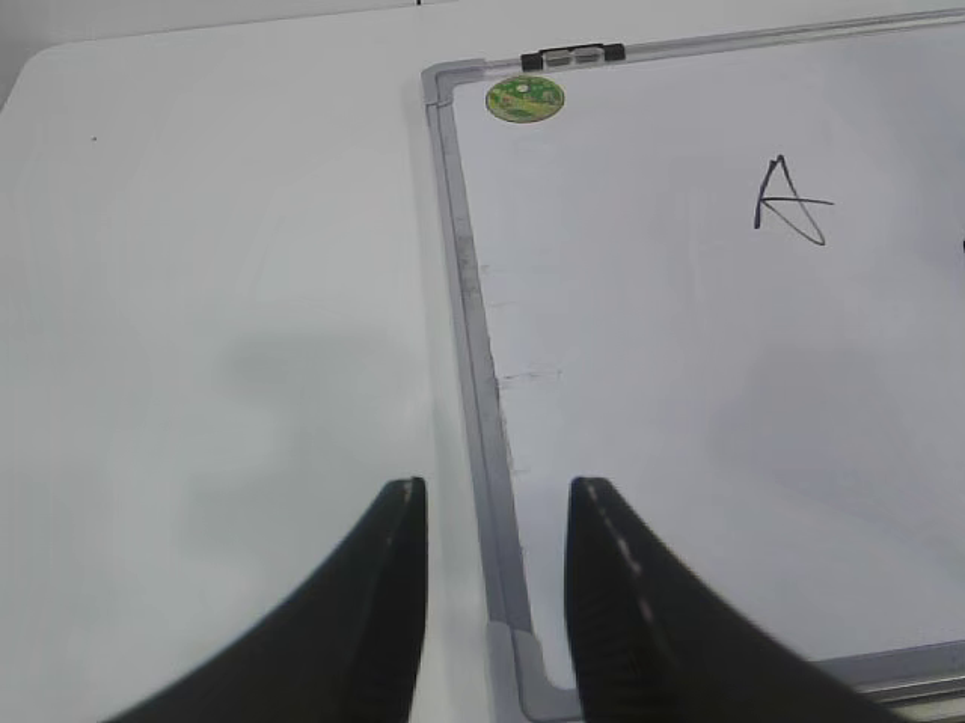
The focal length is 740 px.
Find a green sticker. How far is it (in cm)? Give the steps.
Position in the image: (523, 98)
Edge pixels: (487, 99), (564, 99)
Span in the image = 564 - 487 = 77 px
Physical span ~ 5.5 cm
Depth = focal length * physical span / span in the image = 740 * 5.5 / 77 = 52.9 cm
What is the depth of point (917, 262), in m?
0.409
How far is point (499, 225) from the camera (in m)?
0.455
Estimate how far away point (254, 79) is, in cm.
57.8
